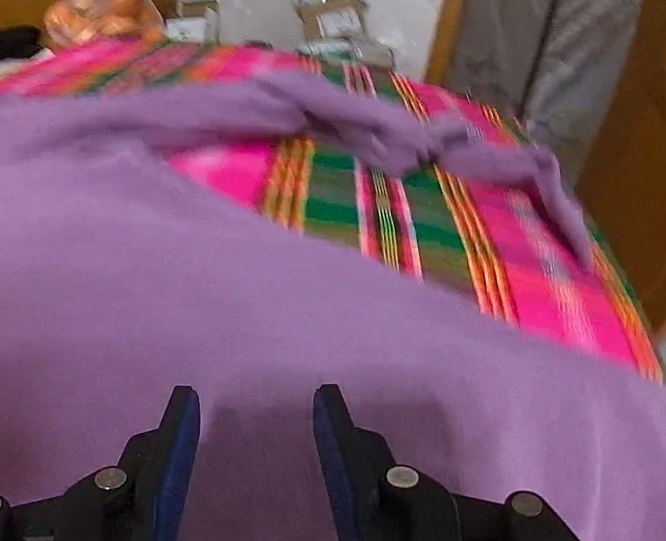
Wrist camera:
What distance is the orange bag at 104,10 from the camera at?
A. 1.032 m B. 2.269 m C. 0.696 m D. 1.530 m
C
which one is more distant the garment at 97,299 or the cardboard box at 335,17
A. the garment B. the cardboard box
B
Who's farther from the camera here, point 346,65 or point 428,238?
A. point 428,238 B. point 346,65
B
in the picture how much farther away point 69,230 is than point 129,342
A. 0.014 m B. 0.066 m C. 0.142 m D. 0.031 m
D
